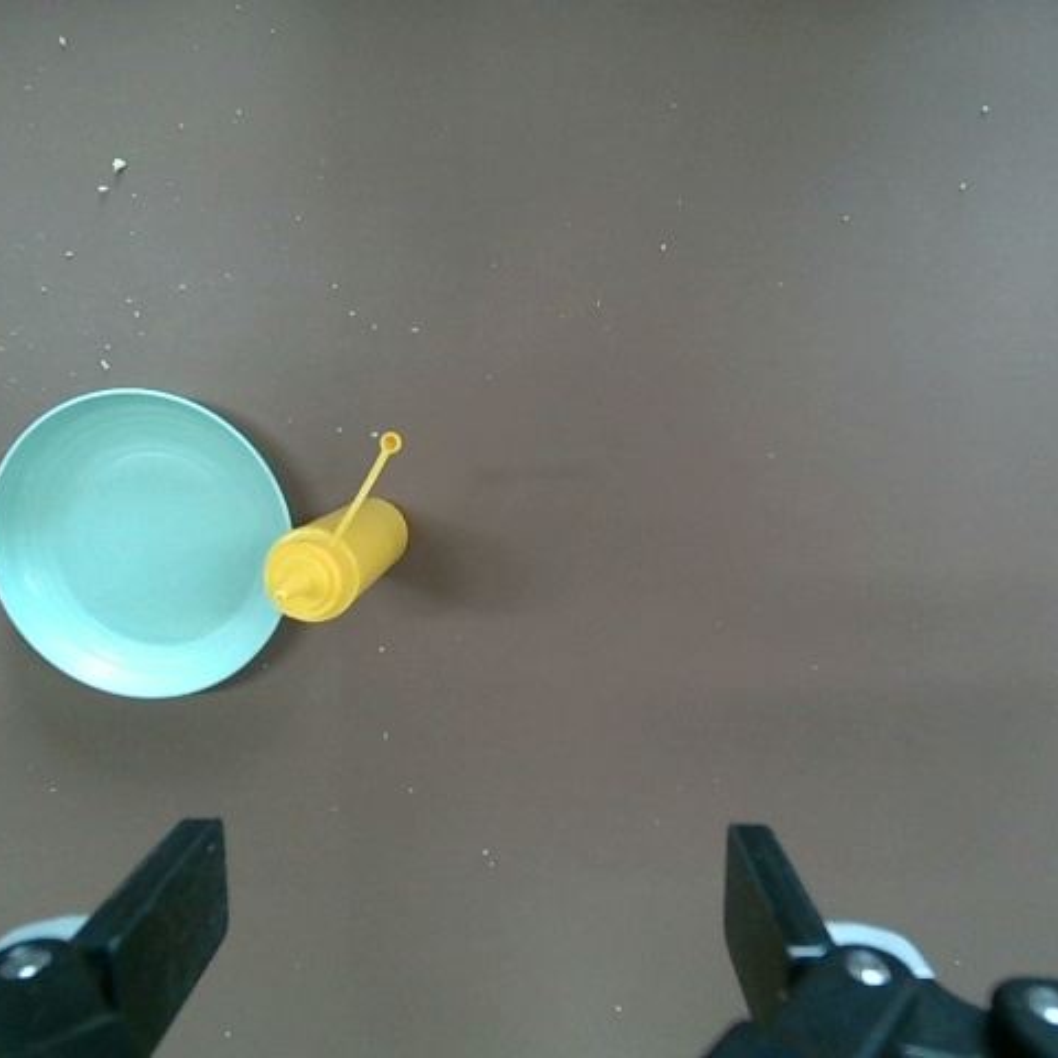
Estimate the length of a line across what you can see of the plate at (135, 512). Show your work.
True size ≈ 19.7 cm
Edge pixels: (118, 692), (153, 390)
Size in pixels = √((153 − 118)² + (692 − 390)²) = 304 px
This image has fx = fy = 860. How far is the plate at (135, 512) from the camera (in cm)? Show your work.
Distance from the camera = focal length × true size / size in pixels = 860 × 19.7 / 304 = 55.7 cm
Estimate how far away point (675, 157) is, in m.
0.520
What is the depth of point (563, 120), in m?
0.518
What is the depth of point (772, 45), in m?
0.510
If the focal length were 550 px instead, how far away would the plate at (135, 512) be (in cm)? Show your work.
Distance from the camera = focal length × true size / size in pixels = 550 × 19.7 / 304 = 35.6 cm
